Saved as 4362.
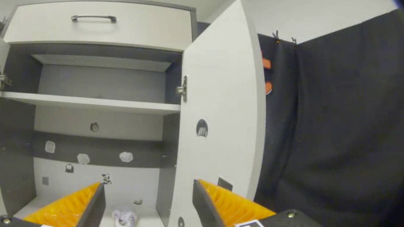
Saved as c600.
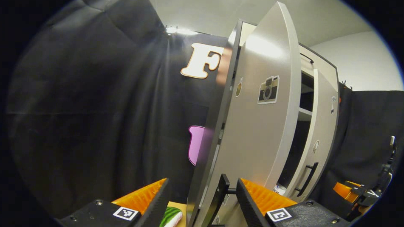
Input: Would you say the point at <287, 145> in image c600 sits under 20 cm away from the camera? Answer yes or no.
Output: Yes
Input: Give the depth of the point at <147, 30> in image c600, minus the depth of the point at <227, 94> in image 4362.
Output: 36.0 cm
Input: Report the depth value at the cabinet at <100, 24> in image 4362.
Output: ~35.5 cm
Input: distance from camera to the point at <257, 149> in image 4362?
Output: ~20.7 cm
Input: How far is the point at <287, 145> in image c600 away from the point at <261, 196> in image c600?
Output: ~6.4 cm
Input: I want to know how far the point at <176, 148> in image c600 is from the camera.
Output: ~70.9 cm
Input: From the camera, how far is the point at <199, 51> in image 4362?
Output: ~36.1 cm
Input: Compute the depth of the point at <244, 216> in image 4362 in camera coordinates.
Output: ~9.5 cm
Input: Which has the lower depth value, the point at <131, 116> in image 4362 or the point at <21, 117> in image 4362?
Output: The point at <21, 117> in image 4362
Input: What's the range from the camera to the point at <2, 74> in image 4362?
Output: ~23.9 cm
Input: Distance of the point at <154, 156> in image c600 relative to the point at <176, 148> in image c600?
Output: ~13.5 cm
